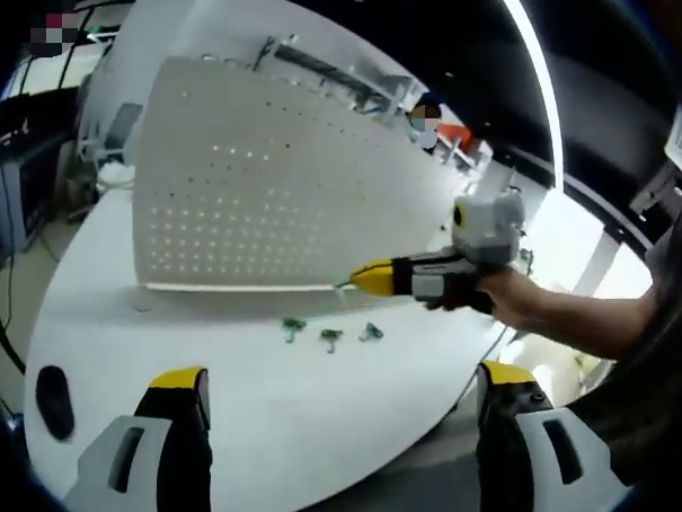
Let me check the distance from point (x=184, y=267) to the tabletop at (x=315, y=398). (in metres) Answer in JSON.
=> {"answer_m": 0.299}
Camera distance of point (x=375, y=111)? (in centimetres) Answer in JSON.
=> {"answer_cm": 274.3}
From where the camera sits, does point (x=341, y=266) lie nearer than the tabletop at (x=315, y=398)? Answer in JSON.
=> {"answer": false}
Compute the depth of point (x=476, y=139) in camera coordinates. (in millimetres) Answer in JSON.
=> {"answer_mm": 3935}
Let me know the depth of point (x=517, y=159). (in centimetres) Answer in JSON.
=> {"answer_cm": 383.4}
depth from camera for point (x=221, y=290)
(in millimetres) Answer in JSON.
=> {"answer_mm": 410}
